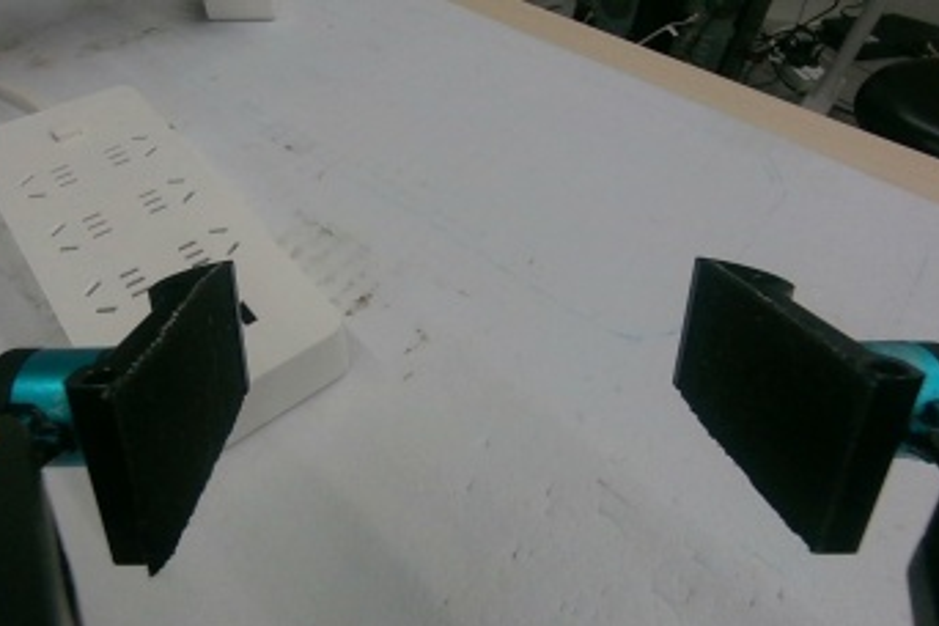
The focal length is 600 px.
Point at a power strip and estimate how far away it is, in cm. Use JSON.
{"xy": [122, 210], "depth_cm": 26.2}
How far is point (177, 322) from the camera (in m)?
0.087
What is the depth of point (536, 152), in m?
0.341
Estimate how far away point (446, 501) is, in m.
0.212
